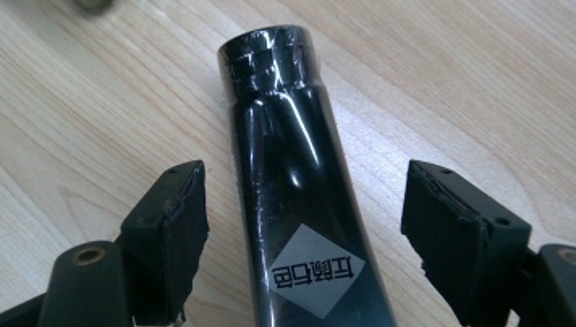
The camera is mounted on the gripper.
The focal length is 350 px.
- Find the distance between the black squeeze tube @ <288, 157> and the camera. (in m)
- Close to 0.128 m.
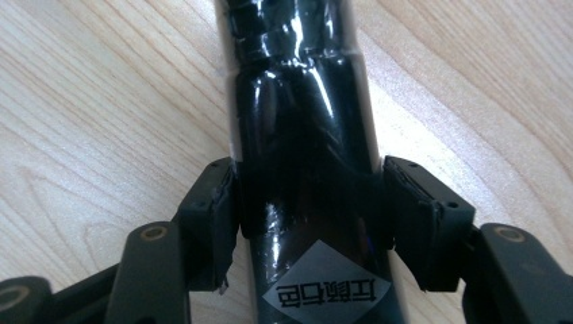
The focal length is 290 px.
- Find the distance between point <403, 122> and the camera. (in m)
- Close to 0.107 m.
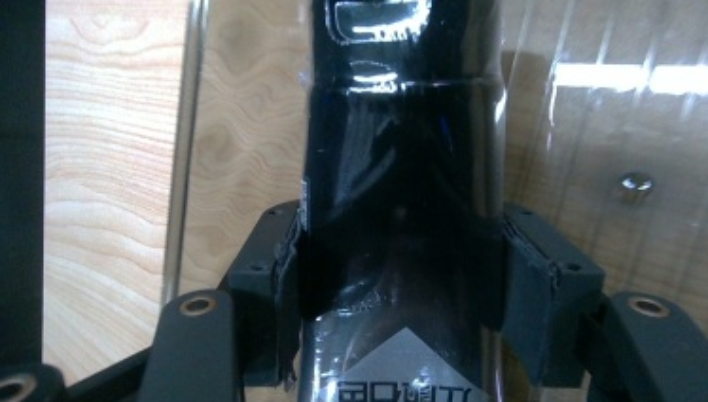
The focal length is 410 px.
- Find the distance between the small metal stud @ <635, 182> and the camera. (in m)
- Close to 0.104 m.
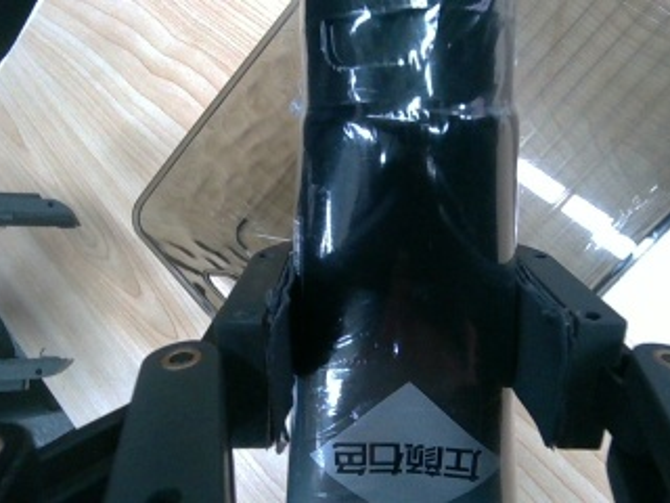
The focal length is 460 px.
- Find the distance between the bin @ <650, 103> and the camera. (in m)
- Close to 0.195 m.
